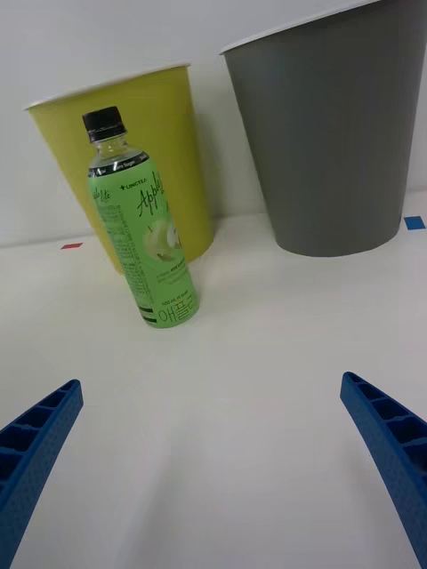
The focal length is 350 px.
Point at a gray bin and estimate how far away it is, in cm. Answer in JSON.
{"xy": [338, 134], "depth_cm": 32.6}
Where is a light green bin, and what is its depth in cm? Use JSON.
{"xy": [173, 125], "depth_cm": 39.4}
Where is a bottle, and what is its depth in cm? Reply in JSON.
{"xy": [143, 241], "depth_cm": 30.7}
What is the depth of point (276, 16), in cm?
41.9
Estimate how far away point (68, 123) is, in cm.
36.3
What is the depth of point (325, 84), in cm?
30.1
